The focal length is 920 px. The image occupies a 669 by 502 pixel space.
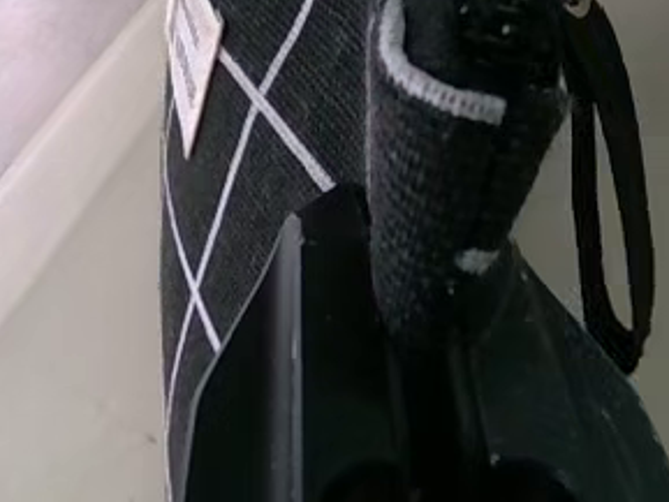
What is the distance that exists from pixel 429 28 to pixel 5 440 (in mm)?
169

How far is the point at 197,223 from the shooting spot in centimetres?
15.6

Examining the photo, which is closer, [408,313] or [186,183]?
[408,313]

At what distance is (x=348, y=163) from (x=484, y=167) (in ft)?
0.157

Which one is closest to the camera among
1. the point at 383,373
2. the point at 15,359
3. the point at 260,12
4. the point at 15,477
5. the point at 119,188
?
the point at 383,373

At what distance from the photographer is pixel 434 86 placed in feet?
0.210

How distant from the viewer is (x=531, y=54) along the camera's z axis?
65mm

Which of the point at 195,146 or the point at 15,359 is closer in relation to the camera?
the point at 195,146

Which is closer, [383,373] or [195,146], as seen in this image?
[383,373]

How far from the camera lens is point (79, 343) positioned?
0.725ft

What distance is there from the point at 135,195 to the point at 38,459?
8.9 cm

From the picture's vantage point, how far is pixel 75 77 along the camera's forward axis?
1.132 ft

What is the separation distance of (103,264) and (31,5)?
245mm

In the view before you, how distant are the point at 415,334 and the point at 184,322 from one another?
100 millimetres

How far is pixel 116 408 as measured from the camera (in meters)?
0.200

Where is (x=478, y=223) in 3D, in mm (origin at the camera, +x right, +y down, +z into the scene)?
(10, -2, 66)

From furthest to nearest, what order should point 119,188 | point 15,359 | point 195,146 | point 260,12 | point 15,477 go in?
1. point 119,188
2. point 15,359
3. point 15,477
4. point 195,146
5. point 260,12

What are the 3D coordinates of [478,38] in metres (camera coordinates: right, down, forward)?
(0.010, -0.016, 0.066)

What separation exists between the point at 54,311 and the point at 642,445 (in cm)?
19.2

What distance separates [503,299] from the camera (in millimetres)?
71

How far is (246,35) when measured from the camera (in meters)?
0.136

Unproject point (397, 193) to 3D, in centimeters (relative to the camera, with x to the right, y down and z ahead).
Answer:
(0.4, -0.4, 6.7)

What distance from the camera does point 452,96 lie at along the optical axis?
0.064m
